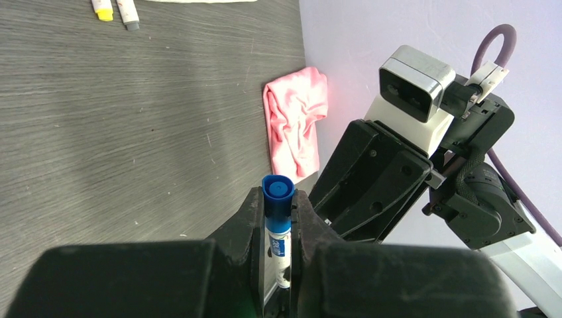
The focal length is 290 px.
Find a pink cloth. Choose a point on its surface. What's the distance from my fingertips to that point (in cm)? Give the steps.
Where the fingertips would meet: at (276, 195), depth: about 14.9 cm
Pink cloth: at (295, 94), depth: about 53.0 cm
Ahead = object depth - fingertip depth = 53.0 - 14.9 = 38.1 cm
Right of the fingertips: about 3.1 cm
Down from the fingertips: about -14.0 cm
Distance = sqrt(ahead^2 + right^2 + down^2) = sqrt(38.1^2 + 3.1^2 + (-14.0)^2) = 40.7 cm
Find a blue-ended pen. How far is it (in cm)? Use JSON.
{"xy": [278, 185], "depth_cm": 13.9}
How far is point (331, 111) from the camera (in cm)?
69.6
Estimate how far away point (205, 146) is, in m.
0.342
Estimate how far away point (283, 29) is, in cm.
54.8
